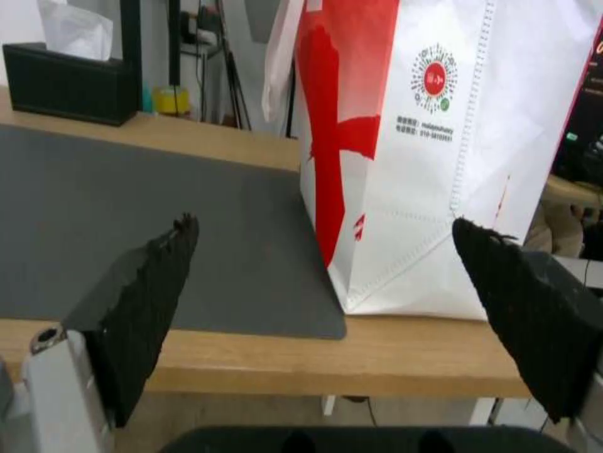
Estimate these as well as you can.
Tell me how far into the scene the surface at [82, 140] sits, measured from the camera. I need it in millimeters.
~550mm

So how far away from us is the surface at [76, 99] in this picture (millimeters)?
~629mm

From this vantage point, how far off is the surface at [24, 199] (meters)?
~0.396m

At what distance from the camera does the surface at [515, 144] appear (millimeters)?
~282mm

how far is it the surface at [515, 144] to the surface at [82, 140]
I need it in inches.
~26.0in

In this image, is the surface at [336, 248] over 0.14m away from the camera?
yes

